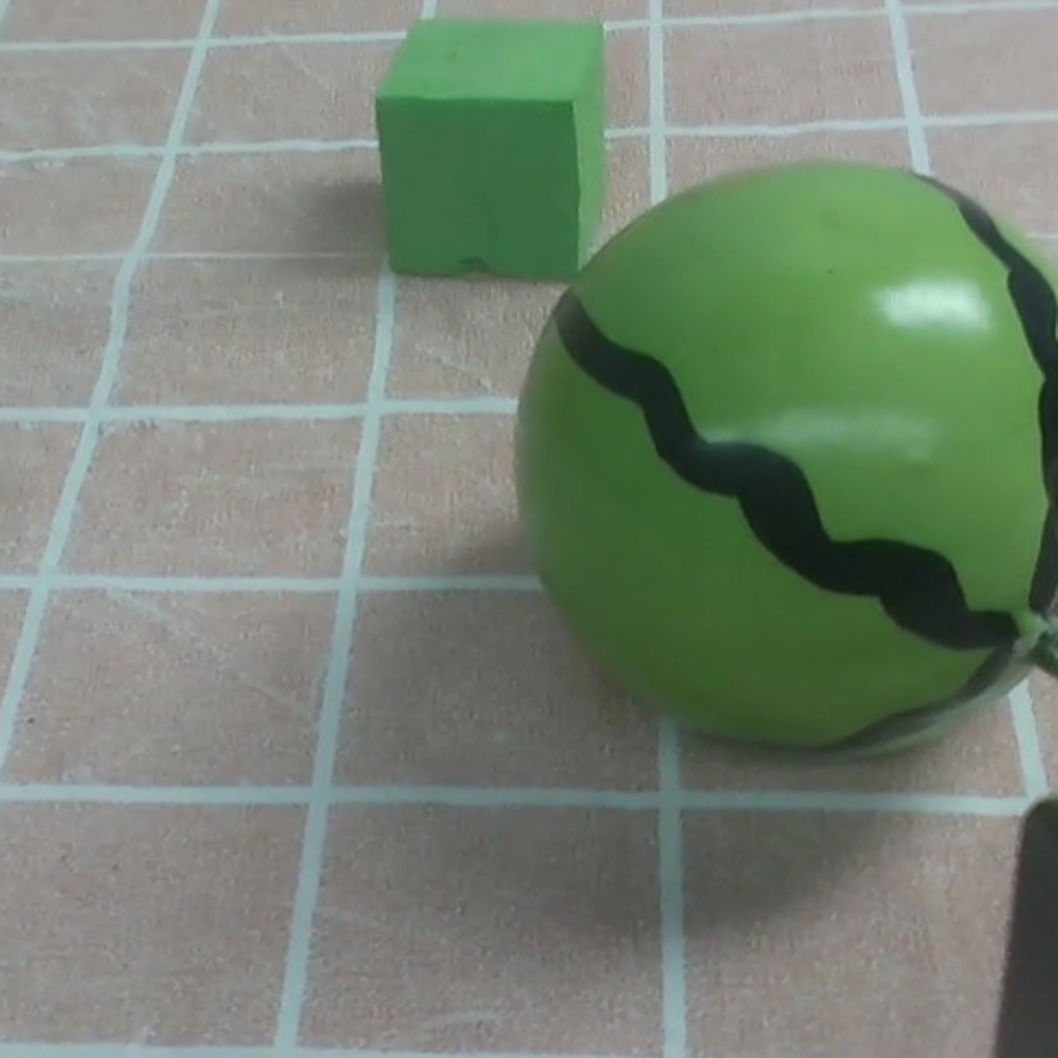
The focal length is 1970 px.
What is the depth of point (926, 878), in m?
0.259
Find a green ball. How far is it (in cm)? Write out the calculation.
Position in the image: (815, 437)
Edge pixels: (781, 746), (860, 165)
Span in the image = sqrt((860 - 781)^2 + (746 - 165)^2) = 586 px
True span: about 7.4 cm
Depth = focal length * true span / span in the image = 1970 * 7.4 / 586 = 24.9 cm
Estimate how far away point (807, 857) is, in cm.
26.3
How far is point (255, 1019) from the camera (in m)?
0.254
